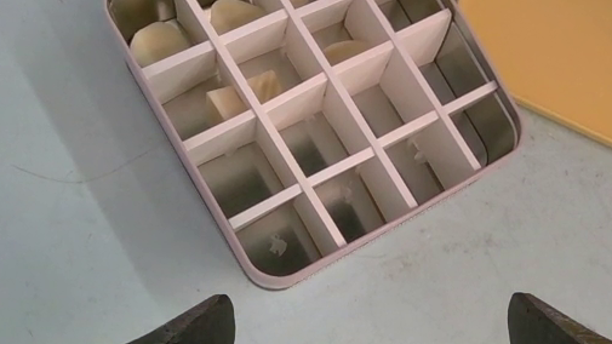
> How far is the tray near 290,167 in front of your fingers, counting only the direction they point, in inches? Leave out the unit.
4.9
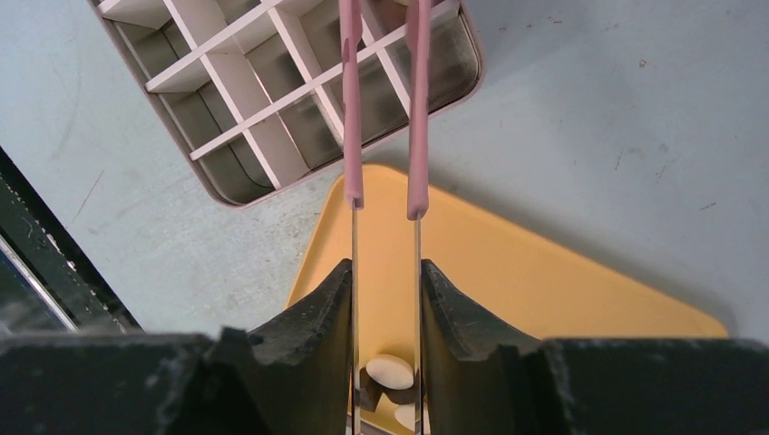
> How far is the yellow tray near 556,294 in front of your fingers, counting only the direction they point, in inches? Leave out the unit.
2.3
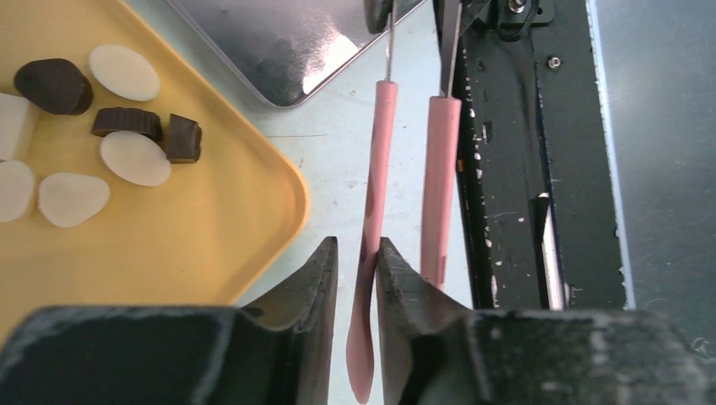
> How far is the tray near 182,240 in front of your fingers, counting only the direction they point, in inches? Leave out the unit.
1.9
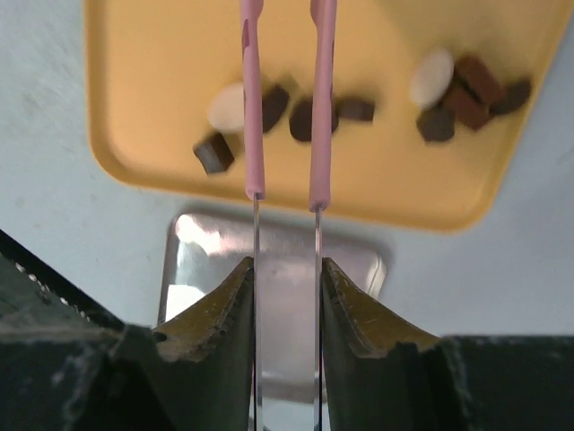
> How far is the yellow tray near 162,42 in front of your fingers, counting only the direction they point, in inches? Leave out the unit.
6.9
